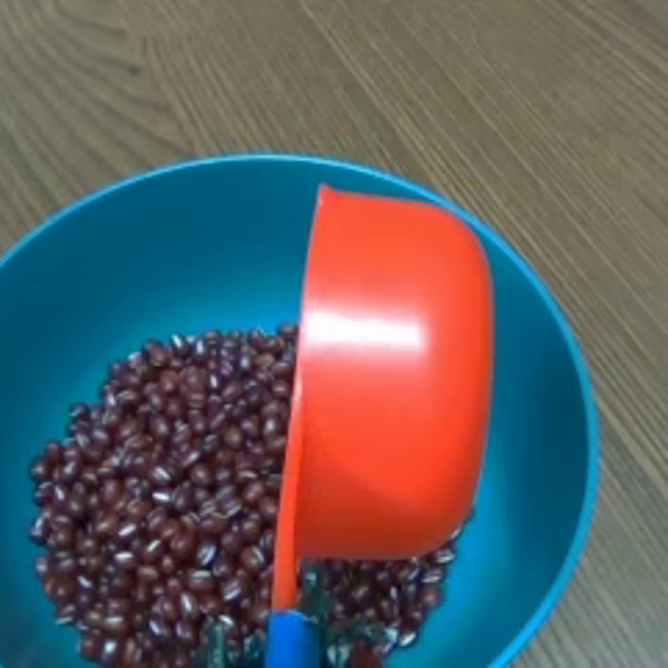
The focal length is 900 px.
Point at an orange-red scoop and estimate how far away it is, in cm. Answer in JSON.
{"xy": [389, 422], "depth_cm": 12.9}
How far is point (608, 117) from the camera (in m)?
0.426
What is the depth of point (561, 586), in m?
0.194
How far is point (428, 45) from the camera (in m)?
0.452
